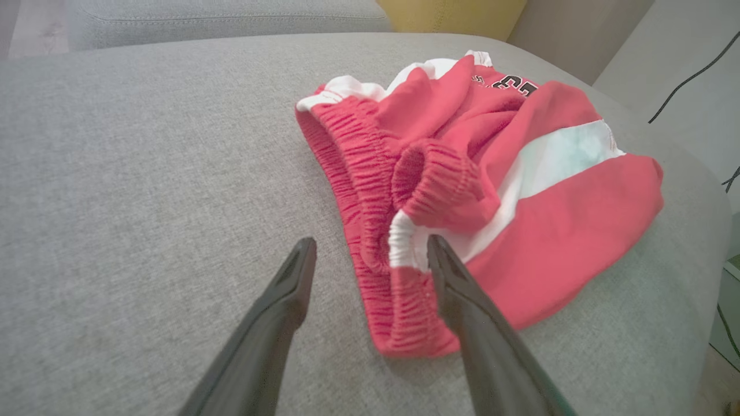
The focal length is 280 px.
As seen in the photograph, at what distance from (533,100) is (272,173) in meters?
0.174

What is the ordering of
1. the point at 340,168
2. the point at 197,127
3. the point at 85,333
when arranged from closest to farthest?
1. the point at 85,333
2. the point at 340,168
3. the point at 197,127

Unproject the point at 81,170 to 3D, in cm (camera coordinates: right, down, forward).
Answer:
(-14.3, -2.5, 13.3)

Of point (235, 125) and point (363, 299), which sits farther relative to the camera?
point (235, 125)

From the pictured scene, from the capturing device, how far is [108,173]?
0.135m

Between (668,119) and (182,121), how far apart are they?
1.007 meters

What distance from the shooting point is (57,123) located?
151mm

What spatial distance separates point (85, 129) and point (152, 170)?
56 millimetres

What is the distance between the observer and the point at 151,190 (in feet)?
0.441

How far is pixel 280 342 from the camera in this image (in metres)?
0.071

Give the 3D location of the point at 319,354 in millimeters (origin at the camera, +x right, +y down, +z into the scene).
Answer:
(-20, 52, 110)

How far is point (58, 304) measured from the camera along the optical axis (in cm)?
9.7

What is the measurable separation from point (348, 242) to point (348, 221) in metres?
0.011

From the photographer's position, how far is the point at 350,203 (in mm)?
139

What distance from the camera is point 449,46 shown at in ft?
1.362

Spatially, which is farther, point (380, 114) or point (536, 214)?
point (536, 214)

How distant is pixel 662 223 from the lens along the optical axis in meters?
0.241

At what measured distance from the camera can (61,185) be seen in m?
0.126

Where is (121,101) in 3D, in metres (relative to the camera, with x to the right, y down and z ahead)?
(-0.159, -0.076, 0.173)

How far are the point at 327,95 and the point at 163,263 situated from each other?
10.4 centimetres

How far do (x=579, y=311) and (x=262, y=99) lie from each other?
248mm

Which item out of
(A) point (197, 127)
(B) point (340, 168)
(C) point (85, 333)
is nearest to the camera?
(C) point (85, 333)

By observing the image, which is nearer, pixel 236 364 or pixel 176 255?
pixel 236 364
